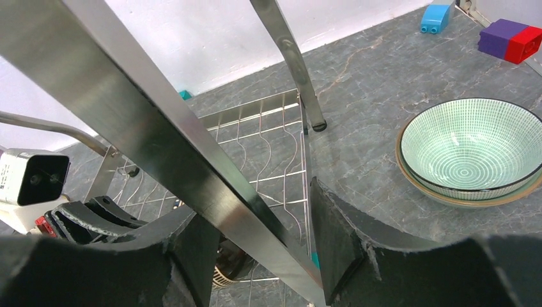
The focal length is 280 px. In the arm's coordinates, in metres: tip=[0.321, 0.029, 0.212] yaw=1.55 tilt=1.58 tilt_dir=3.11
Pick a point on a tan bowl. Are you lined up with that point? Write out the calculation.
Tan bowl: pixel (529, 187)
Going straight down, the gripper lands at: (341, 283)
Offset right in the picture ≈ 0.171 m
Offset up in the picture ≈ 0.038 m
Picture right, in the arm's axes = (cos(yaw), sin(yaw)) = (cos(1.55), sin(1.55)) = (0.021, 1.000)
Picture up, in the arm's axes = (-sin(yaw), cos(yaw)) = (-1.000, 0.021)
Move = offset right · picture right + offset up · picture up = 0.171 · (0.021, 1.000) + 0.038 · (-1.000, 0.021) = (-0.034, 0.172) m
Target = tip + move = (0.321, 0.029) + (-0.034, 0.172) = (0.287, 0.201) m
Length of the move = √((-0.034)² + 0.172²) = 0.175 m
Lined up (within 0.02 m)? 0.175 ≥ 0.02, so no
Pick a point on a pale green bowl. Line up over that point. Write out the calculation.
Pale green bowl: pixel (471, 140)
Going straight down, the gripper lands at: (341, 283)
Offset right in the picture ≈ 0.164 m
Offset up in the picture ≈ 0.111 m
Picture right, in the arm's axes = (cos(yaw), sin(yaw)) = (cos(1.55), sin(1.55)) = (0.021, 1.000)
Picture up, in the arm's axes = (-sin(yaw), cos(yaw)) = (-1.000, 0.021)
Move = offset right · picture right + offset up · picture up = 0.164 · (0.021, 1.000) + 0.111 · (-1.000, 0.021) = (-0.108, 0.166) m
Target = tip + move = (0.321, 0.029) + (-0.108, 0.166) = (0.213, 0.195) m
Length of the move = √((-0.108)² + 0.166²) = 0.198 m
Lined up before moving (within 0.02 m)? 0.198 ≥ 0.02, so no
